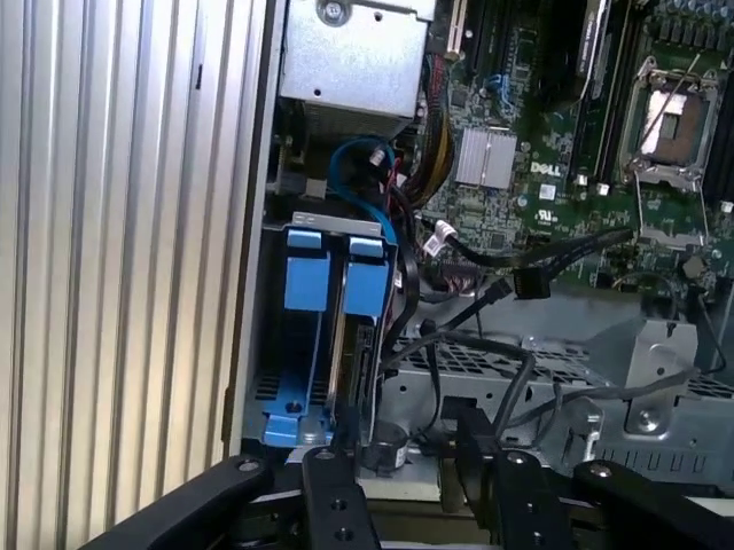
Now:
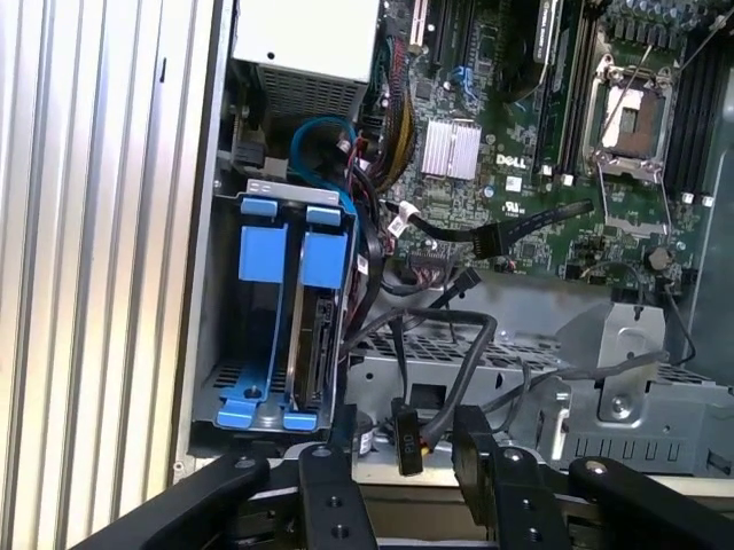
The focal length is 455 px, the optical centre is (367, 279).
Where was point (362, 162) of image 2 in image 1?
[399, 177]
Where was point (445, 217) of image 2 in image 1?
[477, 225]
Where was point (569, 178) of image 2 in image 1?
[605, 187]
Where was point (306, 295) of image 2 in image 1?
[348, 321]
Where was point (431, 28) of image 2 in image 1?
[469, 34]
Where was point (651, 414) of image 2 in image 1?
[679, 427]
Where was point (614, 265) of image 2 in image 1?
[646, 275]
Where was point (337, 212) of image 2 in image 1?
[380, 243]
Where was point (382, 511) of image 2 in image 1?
[415, 525]
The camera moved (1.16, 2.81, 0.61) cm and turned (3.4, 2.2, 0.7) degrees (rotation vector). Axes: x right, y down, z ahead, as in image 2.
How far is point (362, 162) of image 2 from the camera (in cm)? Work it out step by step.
Match in image 1: (399, 177)
Lens distortion: small
Corrected for the turn = (399, 177) rotated by (-3.4, -2.2, -0.7) degrees = (380, 205)
Shift in y = 205 - 162 = 43 px
Pixels from centre = 205 - 279 = -74 px
Depth = (focal length · move down - pixels from centre · move ahead) / shift = (455 · 2.81 - (-74) · 0.61) / 43 = (1278.55 - (-45.14)) / 43 = 1323.69 / 43 = 30.8 cm
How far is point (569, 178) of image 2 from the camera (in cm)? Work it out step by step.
Match in image 1: (605, 187)
Lens distortion: small
Corrected for the turn = (605, 187) rotated by (-3.4, -2.2, -0.7) degrees = (580, 214)
Shift in y = 214 - 178 = 36 px
Pixels from centre = 214 - 279 = -65 px
Depth = (focal length · move down - pixels from centre · move ahead) / shift = (455 · 2.81 - (-65) · 0.61) / 36 = (1278.55 - (-39.65)) / 36 = 1318.2 / 36 = 36.6 cm
